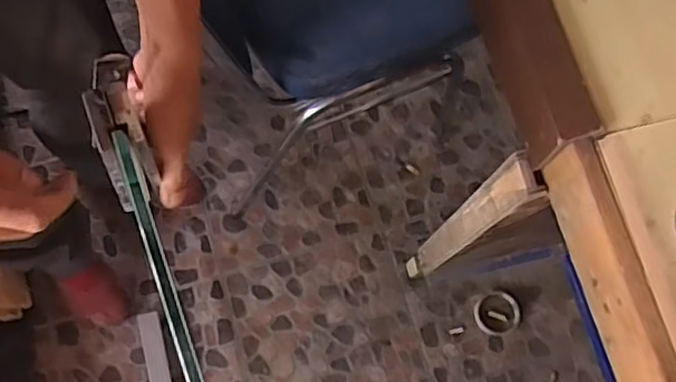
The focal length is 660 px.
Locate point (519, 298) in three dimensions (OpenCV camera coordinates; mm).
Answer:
(364, 216, 1337)

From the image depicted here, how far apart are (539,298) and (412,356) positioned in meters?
0.286

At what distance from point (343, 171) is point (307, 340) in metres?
0.354

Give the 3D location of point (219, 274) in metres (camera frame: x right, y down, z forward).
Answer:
(-0.236, 0.165, 1.300)

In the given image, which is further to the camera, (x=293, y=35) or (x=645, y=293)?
(x=293, y=35)

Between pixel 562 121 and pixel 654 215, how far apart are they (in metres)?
0.112

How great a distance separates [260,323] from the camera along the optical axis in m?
1.278

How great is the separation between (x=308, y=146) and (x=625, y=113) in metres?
0.834

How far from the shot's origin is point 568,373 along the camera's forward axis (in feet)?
4.293

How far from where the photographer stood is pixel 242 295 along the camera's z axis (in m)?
1.289

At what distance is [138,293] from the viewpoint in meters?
1.241

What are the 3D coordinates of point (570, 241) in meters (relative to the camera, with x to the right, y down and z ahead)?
(0.229, 0.050, 0.657)

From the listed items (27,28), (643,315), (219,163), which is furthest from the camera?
(219,163)

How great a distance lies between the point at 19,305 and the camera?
116.3 centimetres

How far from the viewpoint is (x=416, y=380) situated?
1269 mm

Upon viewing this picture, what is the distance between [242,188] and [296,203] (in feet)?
0.380

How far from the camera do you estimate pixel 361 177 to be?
4.552 ft

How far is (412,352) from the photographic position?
1.282 metres

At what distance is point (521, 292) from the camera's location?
1.353 m

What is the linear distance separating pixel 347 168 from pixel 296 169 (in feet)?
0.355

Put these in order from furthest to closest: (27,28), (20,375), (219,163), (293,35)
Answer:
(219,163), (20,375), (293,35), (27,28)

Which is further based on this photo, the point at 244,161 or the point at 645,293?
the point at 244,161

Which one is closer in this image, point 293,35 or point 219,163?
point 293,35
